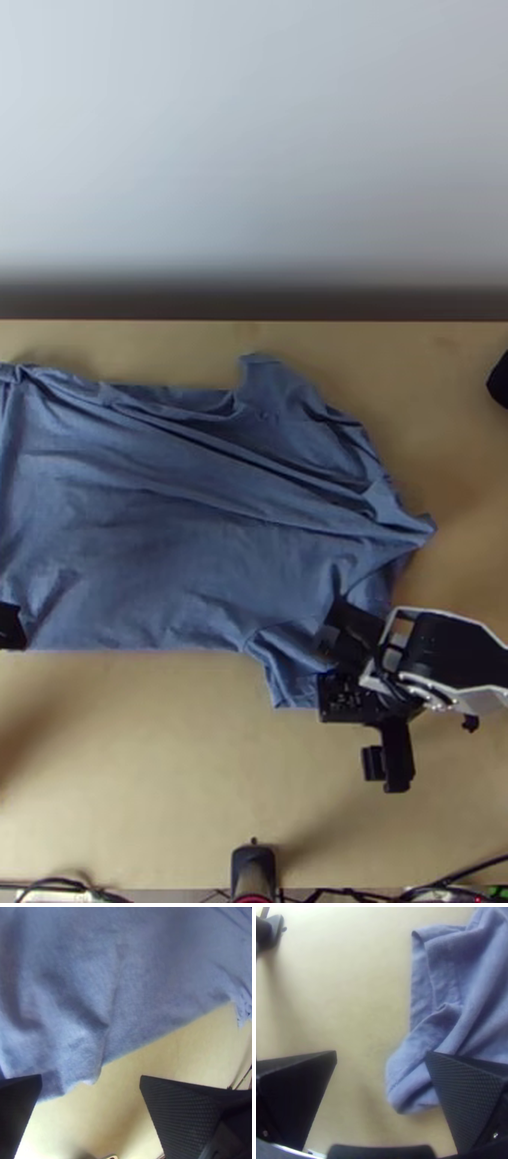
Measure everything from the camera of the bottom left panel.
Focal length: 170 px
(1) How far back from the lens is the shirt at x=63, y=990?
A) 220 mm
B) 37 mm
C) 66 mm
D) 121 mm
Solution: D
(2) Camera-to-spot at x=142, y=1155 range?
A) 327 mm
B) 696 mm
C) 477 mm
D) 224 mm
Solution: D
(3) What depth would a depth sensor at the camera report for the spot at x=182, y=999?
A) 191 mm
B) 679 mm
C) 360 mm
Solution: A
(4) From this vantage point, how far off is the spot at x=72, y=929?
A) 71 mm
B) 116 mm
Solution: B
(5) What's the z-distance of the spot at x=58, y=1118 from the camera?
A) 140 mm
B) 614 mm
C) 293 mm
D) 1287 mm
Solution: A
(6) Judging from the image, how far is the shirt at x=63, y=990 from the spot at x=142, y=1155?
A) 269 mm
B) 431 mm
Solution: A
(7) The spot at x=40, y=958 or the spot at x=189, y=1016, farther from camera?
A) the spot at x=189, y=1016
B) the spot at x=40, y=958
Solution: A
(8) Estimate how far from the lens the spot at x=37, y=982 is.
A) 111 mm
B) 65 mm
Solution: A
